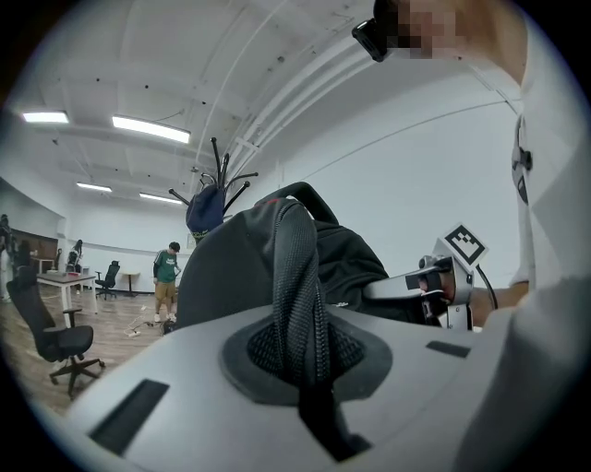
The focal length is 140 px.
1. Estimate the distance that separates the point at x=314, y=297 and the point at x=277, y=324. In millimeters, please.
Approx. 29 mm
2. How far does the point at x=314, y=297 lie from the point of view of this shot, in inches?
Approx. 3.3 in
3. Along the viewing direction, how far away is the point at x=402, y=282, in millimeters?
Approx. 141 mm
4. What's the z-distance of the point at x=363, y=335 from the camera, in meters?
Approx. 0.056 m
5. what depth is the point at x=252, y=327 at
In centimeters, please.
Approx. 6.5 cm
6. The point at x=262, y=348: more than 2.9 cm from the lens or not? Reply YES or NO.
YES
